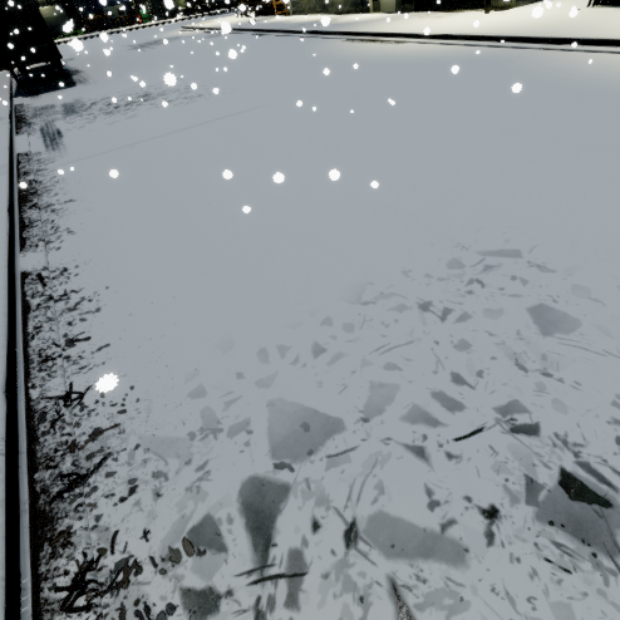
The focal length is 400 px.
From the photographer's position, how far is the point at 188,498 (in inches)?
117

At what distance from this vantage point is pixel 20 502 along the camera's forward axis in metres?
3.11

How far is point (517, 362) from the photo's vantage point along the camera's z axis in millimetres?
3397

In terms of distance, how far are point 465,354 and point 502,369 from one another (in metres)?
0.33

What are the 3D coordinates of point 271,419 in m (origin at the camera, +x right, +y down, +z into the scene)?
(-0.31, 0.90, 3.37)

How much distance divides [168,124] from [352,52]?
9.50 metres

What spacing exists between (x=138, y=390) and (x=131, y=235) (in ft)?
11.1

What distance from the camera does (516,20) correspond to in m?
15.2

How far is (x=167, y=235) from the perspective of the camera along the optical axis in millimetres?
6180

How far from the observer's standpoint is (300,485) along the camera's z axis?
2.93 m

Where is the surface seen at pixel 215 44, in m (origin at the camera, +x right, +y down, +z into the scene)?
(-6.10, -17.17, 25.47)

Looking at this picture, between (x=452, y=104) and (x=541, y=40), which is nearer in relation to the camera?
(x=452, y=104)

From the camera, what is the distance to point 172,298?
491 cm

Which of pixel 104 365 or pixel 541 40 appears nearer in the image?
pixel 104 365

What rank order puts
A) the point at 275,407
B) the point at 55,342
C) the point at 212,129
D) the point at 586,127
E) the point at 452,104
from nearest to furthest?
1. the point at 275,407
2. the point at 55,342
3. the point at 586,127
4. the point at 452,104
5. the point at 212,129

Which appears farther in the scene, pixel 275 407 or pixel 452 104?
pixel 452 104

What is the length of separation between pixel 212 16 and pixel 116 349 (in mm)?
60133

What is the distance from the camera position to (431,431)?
3051mm

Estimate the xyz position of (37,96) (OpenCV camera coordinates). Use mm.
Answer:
(-12706, -10010, 18851)

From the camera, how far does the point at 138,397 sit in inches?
150

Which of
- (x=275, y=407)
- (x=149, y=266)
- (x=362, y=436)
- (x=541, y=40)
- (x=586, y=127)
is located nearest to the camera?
(x=362, y=436)

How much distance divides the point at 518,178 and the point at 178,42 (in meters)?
33.2

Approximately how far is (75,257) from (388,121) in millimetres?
6861
